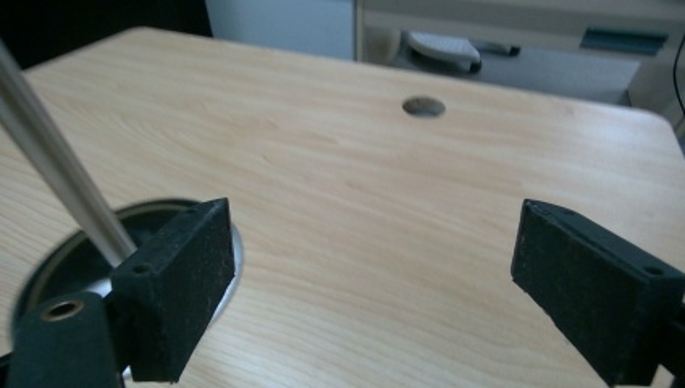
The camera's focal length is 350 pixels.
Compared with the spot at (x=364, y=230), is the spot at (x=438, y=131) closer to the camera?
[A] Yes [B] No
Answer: B
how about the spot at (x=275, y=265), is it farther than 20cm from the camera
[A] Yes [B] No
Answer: A
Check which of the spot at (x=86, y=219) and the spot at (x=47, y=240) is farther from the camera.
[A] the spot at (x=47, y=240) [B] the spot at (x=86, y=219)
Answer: A
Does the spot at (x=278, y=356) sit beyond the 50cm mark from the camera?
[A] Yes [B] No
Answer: B
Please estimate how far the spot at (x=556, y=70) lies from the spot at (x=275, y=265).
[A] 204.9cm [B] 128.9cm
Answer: A
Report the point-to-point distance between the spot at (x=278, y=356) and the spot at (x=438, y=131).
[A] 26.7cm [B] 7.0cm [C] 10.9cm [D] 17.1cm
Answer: A
